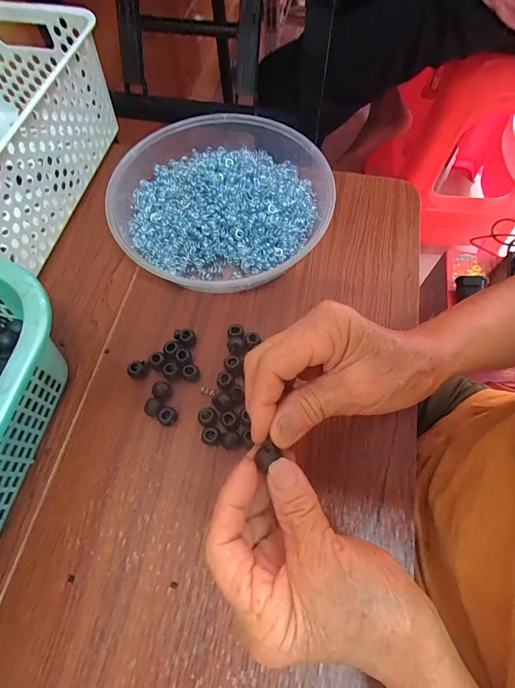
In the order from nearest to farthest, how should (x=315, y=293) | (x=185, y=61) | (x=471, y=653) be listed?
(x=471, y=653) → (x=315, y=293) → (x=185, y=61)

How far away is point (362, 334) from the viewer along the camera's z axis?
18.0 cm

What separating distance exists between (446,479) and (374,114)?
944 mm

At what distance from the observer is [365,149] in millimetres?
1052

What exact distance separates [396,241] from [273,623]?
0.350 metres

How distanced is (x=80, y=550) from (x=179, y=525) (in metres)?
0.075

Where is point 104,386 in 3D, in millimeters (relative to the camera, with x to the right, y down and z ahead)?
(-139, 38, 314)

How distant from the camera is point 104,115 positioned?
16.40 inches

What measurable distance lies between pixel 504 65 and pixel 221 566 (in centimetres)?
88.6

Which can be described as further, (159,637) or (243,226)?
(243,226)

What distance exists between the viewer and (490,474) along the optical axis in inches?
10.27

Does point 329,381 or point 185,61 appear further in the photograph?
point 185,61

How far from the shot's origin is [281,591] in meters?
0.156

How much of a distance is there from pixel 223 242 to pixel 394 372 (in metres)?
0.233

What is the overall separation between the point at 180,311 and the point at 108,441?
0.133 metres

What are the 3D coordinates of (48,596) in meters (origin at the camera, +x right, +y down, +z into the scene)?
(-0.149, 0.181, 0.248)

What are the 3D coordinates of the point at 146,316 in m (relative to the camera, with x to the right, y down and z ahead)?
(-0.109, -0.027, 0.341)

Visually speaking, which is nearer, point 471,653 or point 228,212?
point 471,653

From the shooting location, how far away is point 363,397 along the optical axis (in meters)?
0.179

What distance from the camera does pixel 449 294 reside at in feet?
1.876

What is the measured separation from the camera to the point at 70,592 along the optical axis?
251mm

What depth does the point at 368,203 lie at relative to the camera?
39.1 cm

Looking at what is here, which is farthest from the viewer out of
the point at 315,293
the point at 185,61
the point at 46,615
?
the point at 185,61
